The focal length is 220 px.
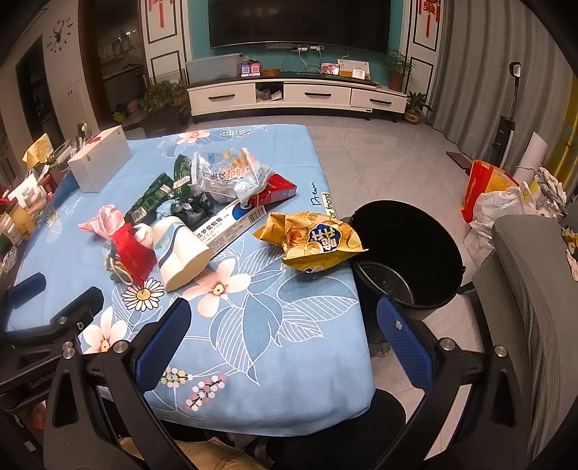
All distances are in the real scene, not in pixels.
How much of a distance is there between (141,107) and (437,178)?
413.7 cm

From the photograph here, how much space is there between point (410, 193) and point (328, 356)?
3.842 ft

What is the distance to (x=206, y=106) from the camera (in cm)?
165.3

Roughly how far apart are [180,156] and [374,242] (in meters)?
0.452

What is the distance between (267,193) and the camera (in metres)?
0.350

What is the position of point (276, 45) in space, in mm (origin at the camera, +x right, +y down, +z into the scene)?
(-85, -1751, 1493)

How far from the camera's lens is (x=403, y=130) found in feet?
5.812

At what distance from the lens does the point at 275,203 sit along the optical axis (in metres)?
0.392

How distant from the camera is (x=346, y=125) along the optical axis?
5.642 ft

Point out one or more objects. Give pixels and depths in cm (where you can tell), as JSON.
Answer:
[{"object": "grey chair", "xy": [535, 289]}, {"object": "yellow chip bag", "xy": [311, 240], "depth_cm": 27.9}, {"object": "black bin", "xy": [408, 253], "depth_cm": 42.7}]

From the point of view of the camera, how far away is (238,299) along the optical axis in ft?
0.901

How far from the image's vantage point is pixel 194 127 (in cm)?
172.5

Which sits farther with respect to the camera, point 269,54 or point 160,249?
point 269,54

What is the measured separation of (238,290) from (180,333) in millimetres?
193

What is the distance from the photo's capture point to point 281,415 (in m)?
0.181

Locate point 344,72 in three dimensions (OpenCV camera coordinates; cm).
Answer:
(55.7, -155.9, 167.1)

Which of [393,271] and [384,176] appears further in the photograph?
[384,176]
